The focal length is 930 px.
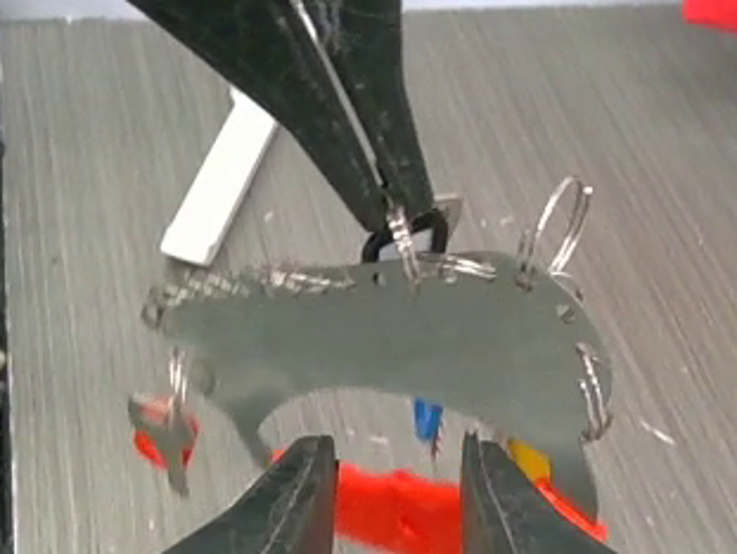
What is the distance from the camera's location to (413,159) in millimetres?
172

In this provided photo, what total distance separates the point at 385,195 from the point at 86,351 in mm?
412

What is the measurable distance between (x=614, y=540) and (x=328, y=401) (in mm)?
183

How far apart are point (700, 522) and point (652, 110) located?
1.209ft

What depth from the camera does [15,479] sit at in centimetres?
49.5

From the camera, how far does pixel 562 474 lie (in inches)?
7.51

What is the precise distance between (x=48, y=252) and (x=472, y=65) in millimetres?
370

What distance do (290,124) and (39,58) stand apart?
0.616 metres

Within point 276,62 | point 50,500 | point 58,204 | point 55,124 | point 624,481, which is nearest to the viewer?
point 276,62

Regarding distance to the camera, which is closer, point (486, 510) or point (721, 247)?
point (486, 510)

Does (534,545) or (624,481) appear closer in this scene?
(534,545)

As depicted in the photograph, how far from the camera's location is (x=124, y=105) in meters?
0.689

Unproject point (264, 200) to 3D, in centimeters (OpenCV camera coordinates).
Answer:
(-7.0, -5.1, 64.3)

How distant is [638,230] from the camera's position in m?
0.670

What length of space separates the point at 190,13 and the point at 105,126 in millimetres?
571

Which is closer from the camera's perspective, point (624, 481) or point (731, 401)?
point (624, 481)

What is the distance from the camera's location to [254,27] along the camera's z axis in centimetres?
13.5

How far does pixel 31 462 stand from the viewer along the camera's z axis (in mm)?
502

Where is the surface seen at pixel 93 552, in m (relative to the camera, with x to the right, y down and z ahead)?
(-0.141, 0.142, 0.473)

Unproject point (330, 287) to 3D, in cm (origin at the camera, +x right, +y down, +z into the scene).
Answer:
(-0.8, 0.2, 19.9)

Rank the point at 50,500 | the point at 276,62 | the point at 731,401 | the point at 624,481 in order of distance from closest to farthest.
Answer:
the point at 276,62
the point at 50,500
the point at 624,481
the point at 731,401

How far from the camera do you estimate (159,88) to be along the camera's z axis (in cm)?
70.4

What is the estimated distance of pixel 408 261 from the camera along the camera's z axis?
187 millimetres
